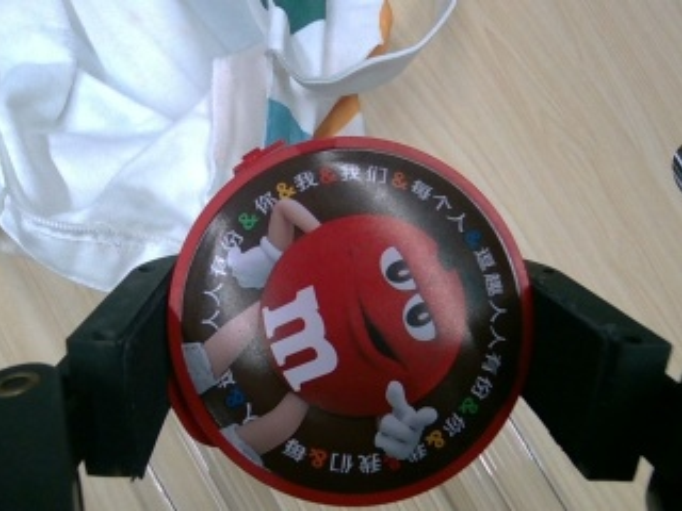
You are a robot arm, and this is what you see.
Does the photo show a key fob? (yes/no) no
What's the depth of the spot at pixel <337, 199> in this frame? 3.2 inches.
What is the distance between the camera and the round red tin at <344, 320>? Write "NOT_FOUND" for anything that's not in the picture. It's roughly 3.2 inches from the lens.
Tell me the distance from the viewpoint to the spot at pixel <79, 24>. It's 11.2 inches away.
